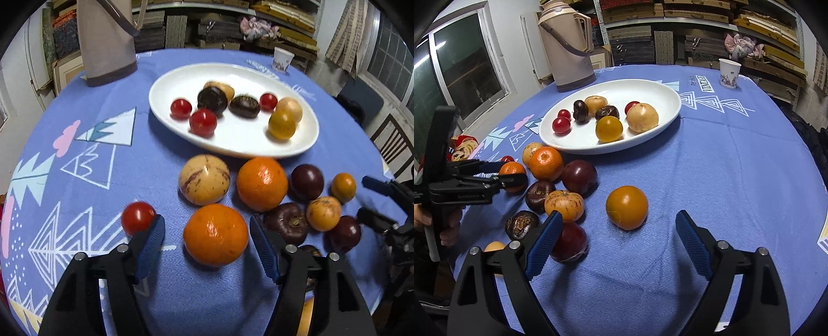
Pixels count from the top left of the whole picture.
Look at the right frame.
### Can you estimate how wide the yellow-orange fruit @ x=626, y=207 actually is? Roughly is fine.
4 centimeters

### So which is further, the beige thermos @ x=569, y=46 or the paper cup @ x=729, y=73?
the beige thermos

### From the camera's point of view, which is nearer: the blue patterned tablecloth @ x=711, y=168 or the yellow-orange fruit @ x=626, y=207?
the yellow-orange fruit

### Find the distance between the blue patterned tablecloth @ x=711, y=168 and the beige thermos @ x=569, y=46. Roughly is fine.
51 centimeters

